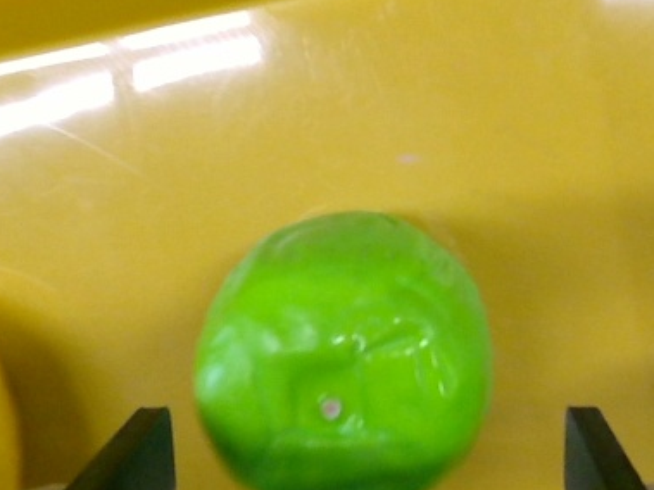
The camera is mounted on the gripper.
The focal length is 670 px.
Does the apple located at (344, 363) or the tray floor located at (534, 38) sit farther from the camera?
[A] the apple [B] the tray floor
[B] the tray floor
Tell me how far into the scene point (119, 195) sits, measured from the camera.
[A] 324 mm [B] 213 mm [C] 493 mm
[B] 213 mm
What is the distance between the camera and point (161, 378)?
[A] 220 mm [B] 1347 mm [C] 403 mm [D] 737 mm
[A] 220 mm
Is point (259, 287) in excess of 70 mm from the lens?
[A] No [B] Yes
[B] Yes
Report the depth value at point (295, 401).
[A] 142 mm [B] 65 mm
[A] 142 mm
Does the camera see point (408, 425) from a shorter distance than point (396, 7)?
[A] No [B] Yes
[B] Yes
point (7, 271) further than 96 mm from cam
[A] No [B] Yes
[B] Yes
